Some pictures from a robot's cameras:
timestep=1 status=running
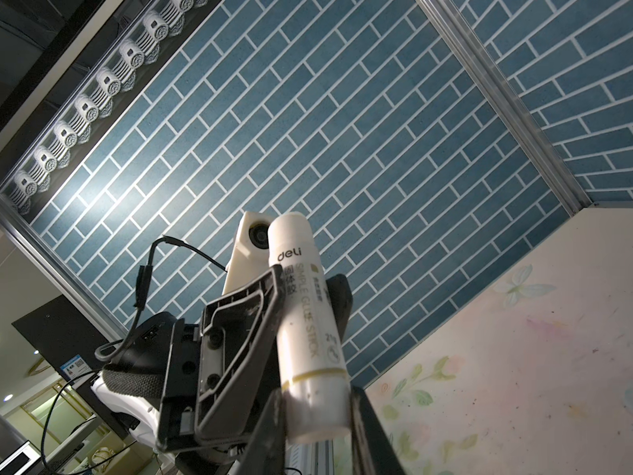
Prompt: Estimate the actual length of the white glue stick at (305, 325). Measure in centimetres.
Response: 9

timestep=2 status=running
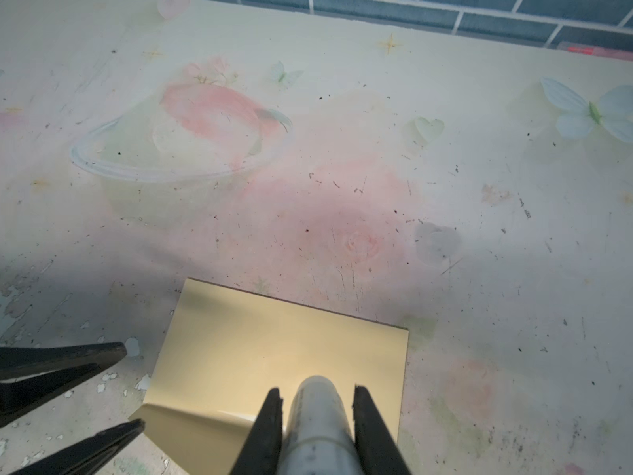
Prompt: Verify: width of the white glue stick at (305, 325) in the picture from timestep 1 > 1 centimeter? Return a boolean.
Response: true

